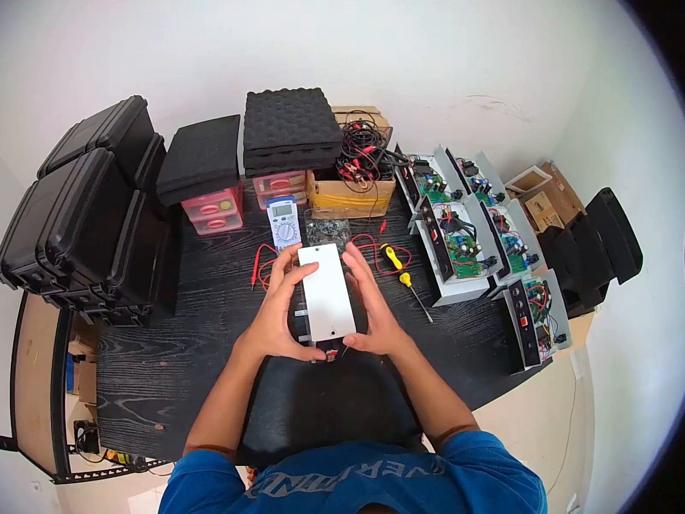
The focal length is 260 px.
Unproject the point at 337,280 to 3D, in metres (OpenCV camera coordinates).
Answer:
(-0.007, 0.033, 0.373)

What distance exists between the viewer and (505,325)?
0.578 meters

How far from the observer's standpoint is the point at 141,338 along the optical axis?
45.9 centimetres

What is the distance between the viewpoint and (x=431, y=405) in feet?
1.259

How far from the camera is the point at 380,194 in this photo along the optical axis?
0.626m

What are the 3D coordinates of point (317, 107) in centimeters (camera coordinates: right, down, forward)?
(-4.7, -34.5, 53.7)

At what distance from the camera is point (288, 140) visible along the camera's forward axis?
0.462m

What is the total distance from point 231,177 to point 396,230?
1.419ft

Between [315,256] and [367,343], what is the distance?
0.147 meters

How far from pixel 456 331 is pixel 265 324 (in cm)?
43.5

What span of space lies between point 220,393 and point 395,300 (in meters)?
0.416

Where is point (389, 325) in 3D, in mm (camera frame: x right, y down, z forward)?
(73, 103, 384)

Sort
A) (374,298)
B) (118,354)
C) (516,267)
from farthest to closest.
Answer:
(516,267)
(118,354)
(374,298)

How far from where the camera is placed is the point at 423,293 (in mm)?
601

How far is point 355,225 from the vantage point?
697 mm

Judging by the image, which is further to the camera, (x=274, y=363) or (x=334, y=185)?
(x=334, y=185)

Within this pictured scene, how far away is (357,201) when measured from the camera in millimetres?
641

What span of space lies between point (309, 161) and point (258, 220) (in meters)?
0.232

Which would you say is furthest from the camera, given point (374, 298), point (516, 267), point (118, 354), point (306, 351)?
point (516, 267)

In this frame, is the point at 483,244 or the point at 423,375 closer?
the point at 423,375

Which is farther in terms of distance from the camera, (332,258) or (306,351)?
(332,258)

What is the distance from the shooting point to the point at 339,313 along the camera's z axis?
34.6 centimetres

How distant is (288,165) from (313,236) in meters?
0.191
